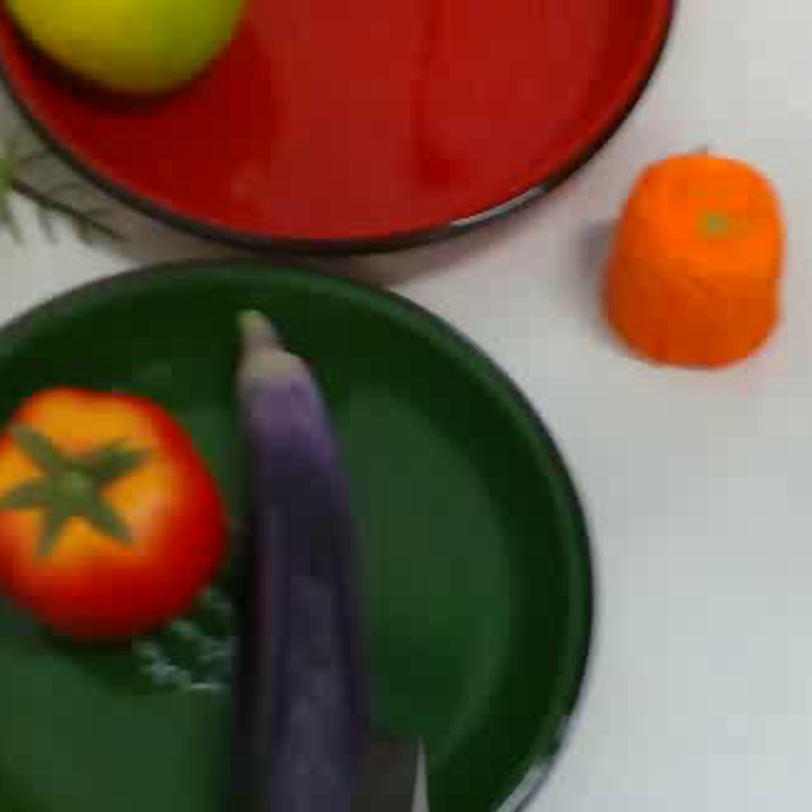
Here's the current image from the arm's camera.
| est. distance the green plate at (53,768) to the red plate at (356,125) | 25.6 centimetres |
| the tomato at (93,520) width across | 7.1 centimetres |
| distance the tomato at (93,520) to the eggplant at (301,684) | 7.4 centimetres |
